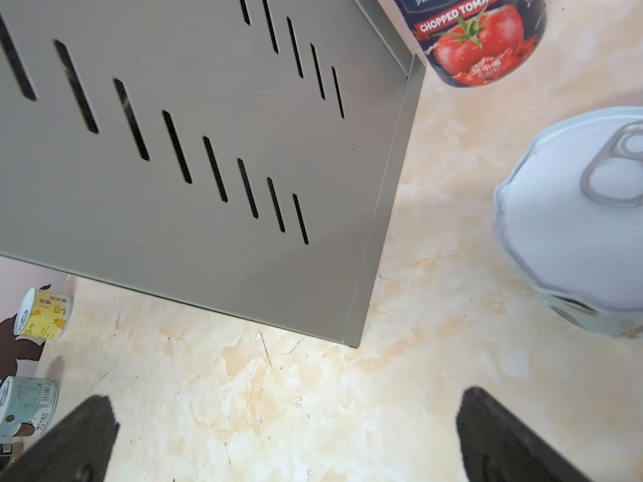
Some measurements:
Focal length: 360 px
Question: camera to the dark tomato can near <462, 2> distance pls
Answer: 0.20 m

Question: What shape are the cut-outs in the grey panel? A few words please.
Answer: long, narrow slots

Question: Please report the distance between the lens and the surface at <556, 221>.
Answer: 0.15 m

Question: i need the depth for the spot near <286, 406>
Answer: 0.27 m

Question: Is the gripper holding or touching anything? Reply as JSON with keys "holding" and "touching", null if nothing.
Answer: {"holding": null, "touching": null}

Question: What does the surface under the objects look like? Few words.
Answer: cream and tan marble-patterned surface

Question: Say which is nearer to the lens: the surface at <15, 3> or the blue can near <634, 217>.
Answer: the surface at <15, 3>

